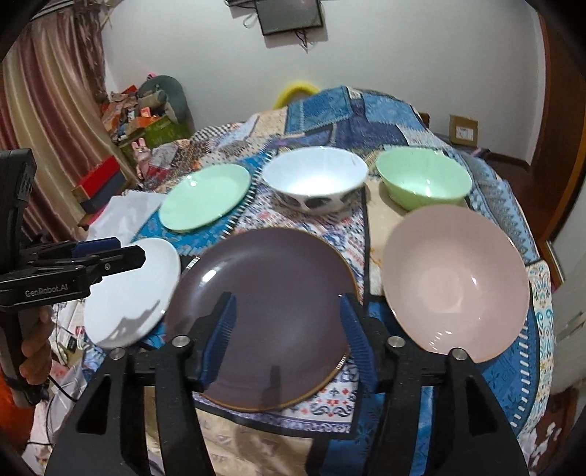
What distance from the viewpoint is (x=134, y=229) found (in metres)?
0.68

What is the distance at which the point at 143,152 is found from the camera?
913 millimetres

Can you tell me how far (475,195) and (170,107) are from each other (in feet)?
6.12

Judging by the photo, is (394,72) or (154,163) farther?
(394,72)

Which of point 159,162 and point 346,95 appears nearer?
point 346,95

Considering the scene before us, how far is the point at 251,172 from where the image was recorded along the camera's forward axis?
1.336 feet

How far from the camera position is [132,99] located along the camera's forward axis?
123.8cm

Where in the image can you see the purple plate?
[262,314]

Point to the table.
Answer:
(509, 370)

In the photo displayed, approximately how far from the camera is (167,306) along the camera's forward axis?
0.768 ft

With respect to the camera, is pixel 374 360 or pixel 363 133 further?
pixel 363 133

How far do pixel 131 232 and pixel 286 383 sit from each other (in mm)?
775

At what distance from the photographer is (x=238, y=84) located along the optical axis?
1.33 metres

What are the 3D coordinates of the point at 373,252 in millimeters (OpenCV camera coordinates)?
(93, 10, 230)

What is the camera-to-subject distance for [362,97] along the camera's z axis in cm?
63.1

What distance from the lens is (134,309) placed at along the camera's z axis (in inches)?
9.90

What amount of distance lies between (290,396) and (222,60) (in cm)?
183.9

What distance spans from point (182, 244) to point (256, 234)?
0.14m

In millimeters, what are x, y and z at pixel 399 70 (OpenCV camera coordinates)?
(754, -1156, 1037)
